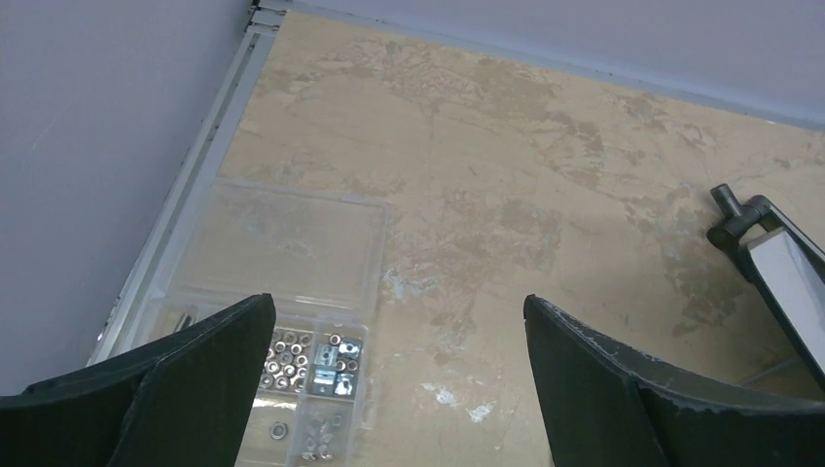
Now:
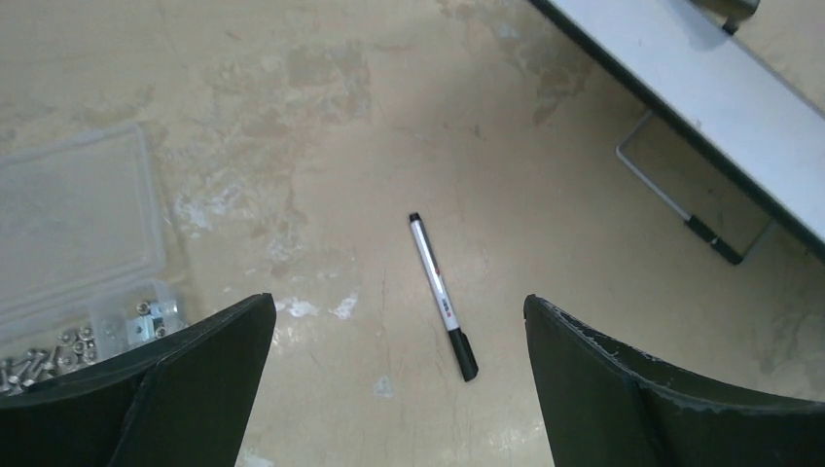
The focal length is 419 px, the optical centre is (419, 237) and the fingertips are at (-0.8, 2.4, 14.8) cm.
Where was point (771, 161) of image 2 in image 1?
out of view
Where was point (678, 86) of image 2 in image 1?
out of view
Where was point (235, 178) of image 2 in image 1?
[436, 273]
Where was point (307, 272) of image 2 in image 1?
[461, 371]
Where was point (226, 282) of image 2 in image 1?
[398, 349]
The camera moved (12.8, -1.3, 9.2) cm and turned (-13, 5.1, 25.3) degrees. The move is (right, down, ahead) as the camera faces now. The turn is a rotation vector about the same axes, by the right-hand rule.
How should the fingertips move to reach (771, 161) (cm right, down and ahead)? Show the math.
Match in image 1: out of view, so can't triangulate
Depth by eye ≈ 20.7 cm
Right of the camera ≈ 17.7 cm
Down from the camera ≈ -3.8 cm
Offset = (right, down, depth) − fingertips = (17.7, -3.8, 20.7) − (-0.8, 2.4, 14.8) = (18.5, -6.2, 5.9) cm
If I closed now, would that point be between the fingertips? no
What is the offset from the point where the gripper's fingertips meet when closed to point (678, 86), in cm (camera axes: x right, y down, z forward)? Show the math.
Match in image 1: out of view, so can't triangulate
Depth by eye ≈ 20.8 cm
Right of the camera ≈ 13.1 cm
Down from the camera ≈ -7.6 cm
Offset = (right, down, depth) − fingertips = (13.1, -7.6, 20.8) − (-0.8, 2.4, 14.8) = (13.9, -10.0, 6.0) cm
If I closed now, would that point be between the fingertips? no
